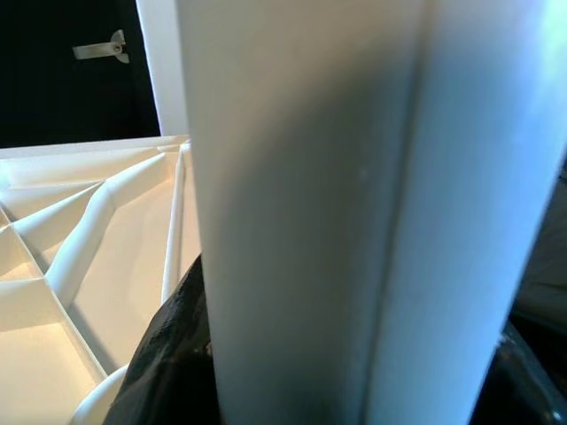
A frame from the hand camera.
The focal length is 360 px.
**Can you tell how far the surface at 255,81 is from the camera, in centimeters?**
I'd say 4.8 cm.

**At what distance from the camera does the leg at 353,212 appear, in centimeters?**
5.0 cm, roughly.

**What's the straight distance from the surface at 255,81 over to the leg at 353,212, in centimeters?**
That's roughly 2.2 cm.

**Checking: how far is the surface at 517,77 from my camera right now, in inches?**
Approximately 1.7 in.

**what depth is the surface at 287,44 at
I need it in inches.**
The camera is 1.8 in from the surface at 287,44.

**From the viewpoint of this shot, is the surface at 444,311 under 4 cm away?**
Nope.

